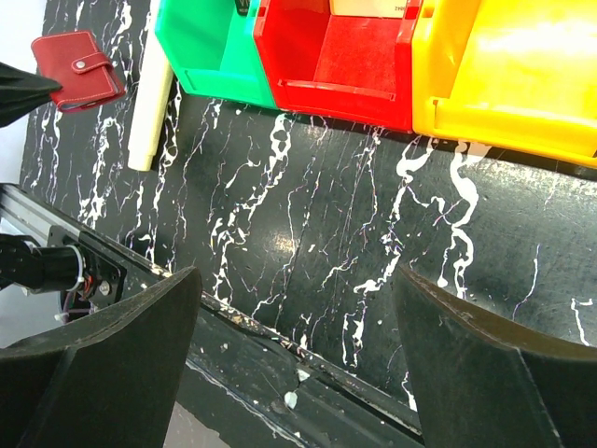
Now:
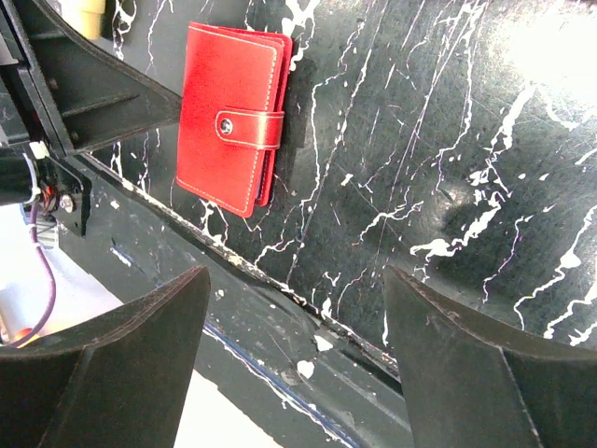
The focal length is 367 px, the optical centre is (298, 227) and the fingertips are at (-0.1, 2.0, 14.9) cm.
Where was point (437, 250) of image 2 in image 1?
[370, 287]
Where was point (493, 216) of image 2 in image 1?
[397, 260]
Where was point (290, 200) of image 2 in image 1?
[276, 265]
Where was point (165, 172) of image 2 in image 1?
[188, 255]
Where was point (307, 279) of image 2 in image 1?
[289, 322]
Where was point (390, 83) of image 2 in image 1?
[332, 189]
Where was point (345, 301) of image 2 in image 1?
[316, 334]
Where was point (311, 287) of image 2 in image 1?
[292, 327]
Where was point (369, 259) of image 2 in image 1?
[329, 300]
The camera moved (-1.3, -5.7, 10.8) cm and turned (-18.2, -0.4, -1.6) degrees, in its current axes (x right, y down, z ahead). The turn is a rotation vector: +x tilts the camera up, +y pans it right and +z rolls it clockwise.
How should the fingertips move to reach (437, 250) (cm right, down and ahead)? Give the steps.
In image 1: (370, 287)
Lens distortion: small
Corrected for the turn = (370, 287) rotated by (18.2, 0.4, 1.6) degrees = (372, 171)
Shift in y = 171 − 250 = -79 px
Pixels from centre = 171 − 227 = -56 px
Depth = (focal length × move down − pixels from centre × move ahead) / shift = (367 × (-5.7) − (-56) × 10.8) / (-79) = (-2091.9 − (-604.8)) / (-79) = -1487.1 / (-79) = 18.8 cm
Right of the camera = (x − centre x) × depth / focal length = (437 − 298) × 18.8 / 367 = 7.1 cm
Down from the camera = (y − centre y) × depth / focal length = (250 − 227) × 18.8 / 367 = 1.2 cm
From the fingertips = (right, down, depth) − fingertips = (7.1, 1.2, 18.8) − (-0.1, 2.0, 14.9) = (7.2, -0.8, 3.9) cm
Is that point where the fingertips would close? no
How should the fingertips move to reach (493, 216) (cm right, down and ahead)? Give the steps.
In image 1: (397, 260)
Lens distortion: small
Corrected for the turn = (397, 260) rotated by (18.2, 0.4, 1.6) degrees = (403, 145)
Shift in x = 403 − 493 = -90 px
Pixels from centre = 403 − 298 = 105 px
Depth = (focal length × move right − pixels from centre × move ahead) / shift = (367 × (-1.3) − 105 × 10.8) / (-90) = (-477.1 − 1134) / (-90) = -1611.1 / (-90) = 17.9 cm
Right of the camera = (x − centre x) × depth / focal length = (493 − 298) × 17.9 / 367 = 9.5 cm
Down from the camera = (y − centre y) × depth / focal length = (216 − 227) × 17.9 / 367 = -0.5 cm
From the fingertips = (right, down, depth) − fingertips = (9.5, -0.5, 17.9) − (-0.1, 2.0, 14.9) = (9.6, -2.5, 3.0) cm
Is that point where the fingertips would close? no
